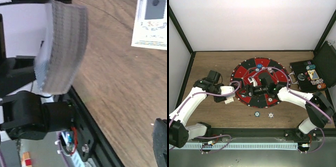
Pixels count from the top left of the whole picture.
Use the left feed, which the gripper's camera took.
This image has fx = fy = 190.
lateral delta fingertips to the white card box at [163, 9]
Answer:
right: 100 mm
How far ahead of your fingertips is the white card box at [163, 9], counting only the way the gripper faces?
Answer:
155 mm
